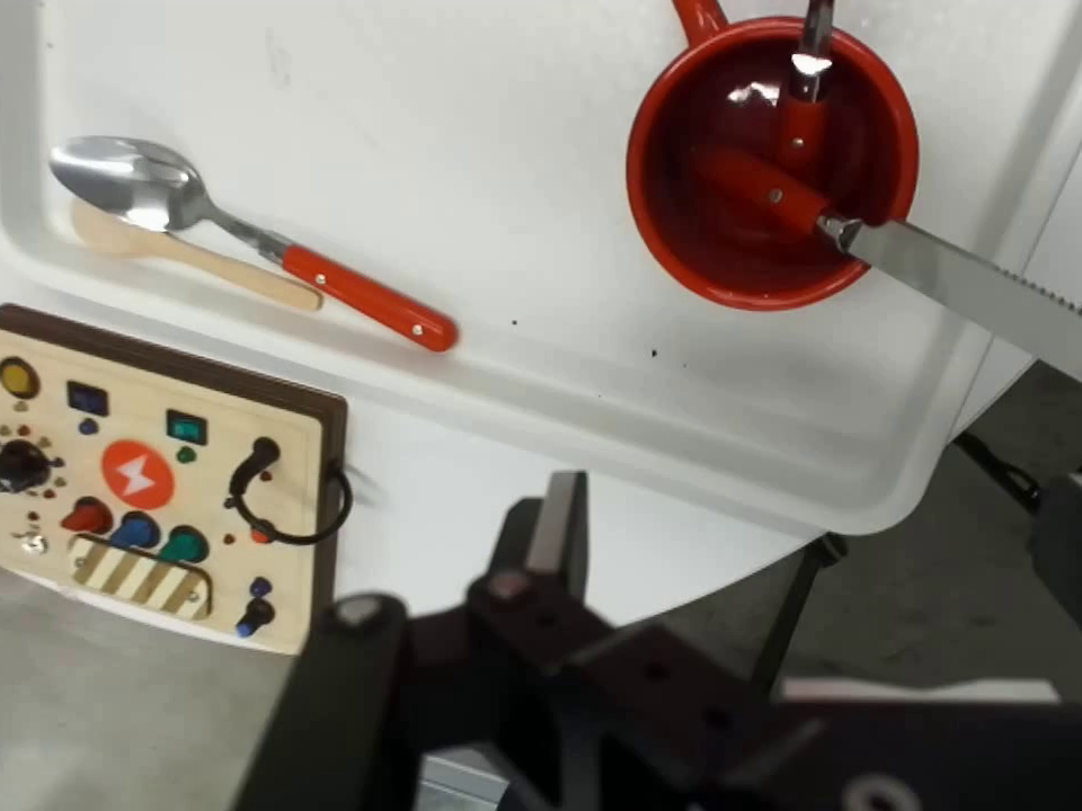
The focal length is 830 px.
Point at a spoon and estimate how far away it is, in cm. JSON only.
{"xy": [114, 238], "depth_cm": 38.7}
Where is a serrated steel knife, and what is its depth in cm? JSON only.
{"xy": [960, 279], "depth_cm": 24.8}
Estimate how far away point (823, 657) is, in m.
1.238
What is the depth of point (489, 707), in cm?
11.4
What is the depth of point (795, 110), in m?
0.266
